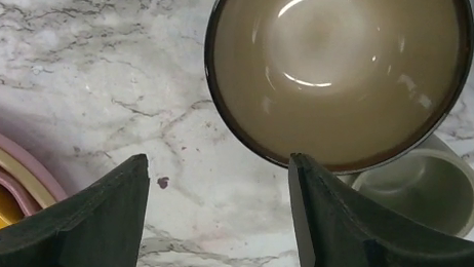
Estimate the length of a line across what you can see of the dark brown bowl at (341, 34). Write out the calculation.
True span ≈ 11.2 cm
Edge pixels: (208, 28), (471, 58)
Span in the image = √((471 - 208)² + (58 - 28)²) = 265 px
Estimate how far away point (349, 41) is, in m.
0.216
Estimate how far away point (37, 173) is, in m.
0.242
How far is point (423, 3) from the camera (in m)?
0.173
